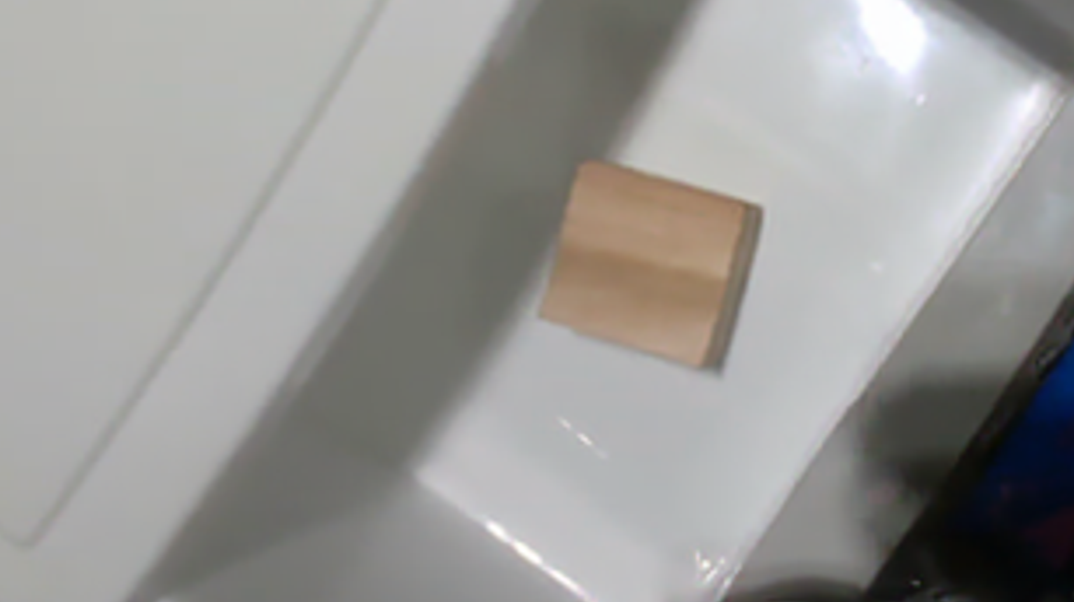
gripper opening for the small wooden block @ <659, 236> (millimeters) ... 32
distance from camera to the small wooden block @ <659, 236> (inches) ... 11
